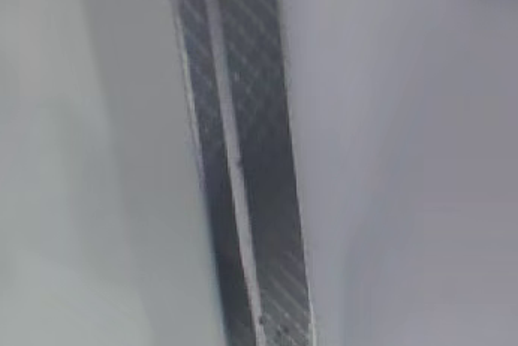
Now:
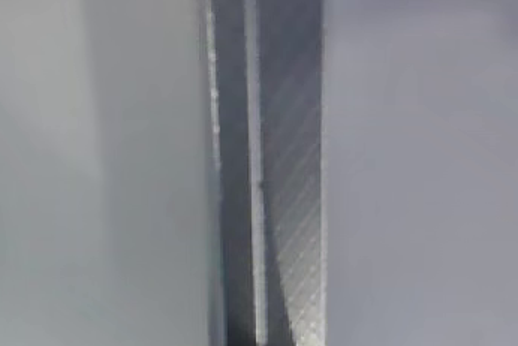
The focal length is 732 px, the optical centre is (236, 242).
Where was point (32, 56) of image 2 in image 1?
[84, 79]
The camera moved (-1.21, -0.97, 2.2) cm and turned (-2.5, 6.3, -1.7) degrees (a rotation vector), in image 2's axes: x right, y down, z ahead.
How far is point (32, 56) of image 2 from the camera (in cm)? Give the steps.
Same point in image 1: (84, 79)
Lens distortion: small
With the camera's turn undone = (84, 79) rotated by (2.5, -6.3, 1.7) degrees = (1, 34)
Disparity in x = 1 - 32 = -31 px
Pixels from centre = 1 - 236 = -235 px
Depth = (focal length * move right - pixels from centre * move ahead) / disparity = (732 * (-1.21) - (-235) * 2.2) / (-31) = (-885.72 - (-517)) / (-31) = -368.72 / (-31) = 11.9 cm
